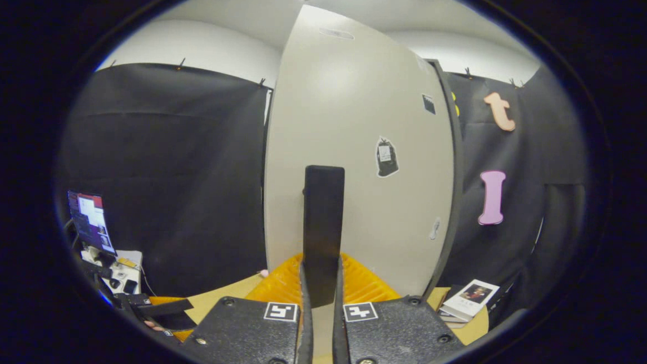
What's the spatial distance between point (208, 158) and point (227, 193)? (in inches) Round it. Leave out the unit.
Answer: 10
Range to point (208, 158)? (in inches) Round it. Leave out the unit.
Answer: 32
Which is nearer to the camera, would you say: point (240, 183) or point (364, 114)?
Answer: point (364, 114)
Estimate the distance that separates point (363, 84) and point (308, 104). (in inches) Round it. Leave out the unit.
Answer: 3
